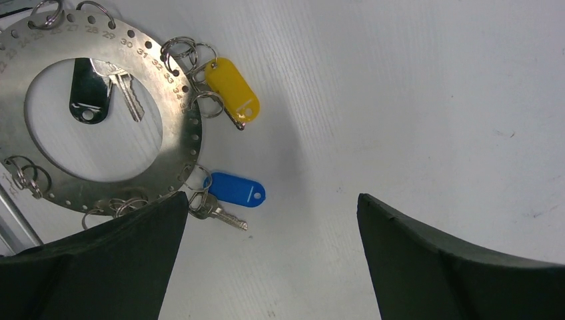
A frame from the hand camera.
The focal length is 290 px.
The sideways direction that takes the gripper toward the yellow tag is left.
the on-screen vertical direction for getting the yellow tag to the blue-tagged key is down
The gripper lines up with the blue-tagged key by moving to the left.
